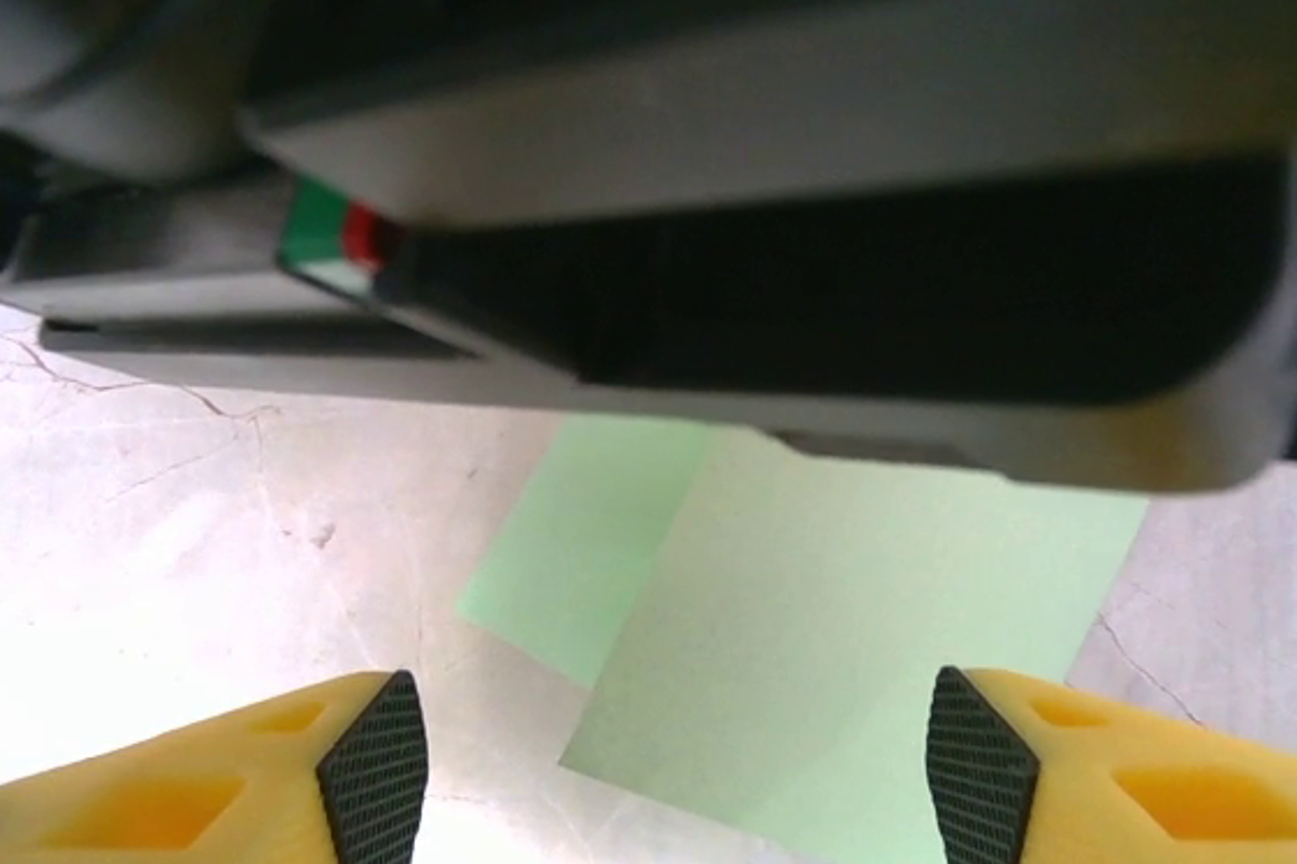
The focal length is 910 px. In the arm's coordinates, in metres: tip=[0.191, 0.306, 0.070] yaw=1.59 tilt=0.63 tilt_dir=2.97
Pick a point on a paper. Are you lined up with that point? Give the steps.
Paper: pixel (559, 582)
Going straight down, the gripper lands at: (627, 639)
Error right in the picture ≈ -0.011 m
Error up in the picture ≈ 0.010 m
Picture right, in the arm's axes = (cos(yaw), sin(yaw)) = (cos(1.59), sin(1.59)) = (-0.019, 1.000)
Picture up, in the arm's axes = (-sin(yaw), cos(yaw)) = (-1.000, -0.019)
Move = error right * picture right + error up * picture up = -0.011 * (-0.019, 1.000) + 0.010 * (-1.000, -0.019) = (-0.010, -0.011) m
Goal = tip + move = (0.191, 0.306) + (-0.010, -0.011) = (0.181, 0.295) m
Distance to move = sqrt((-0.010)^2 + (-0.011)^2) = 0.015 m
Lined up (within 0.02 m)? 0.015 < 0.02, so yes
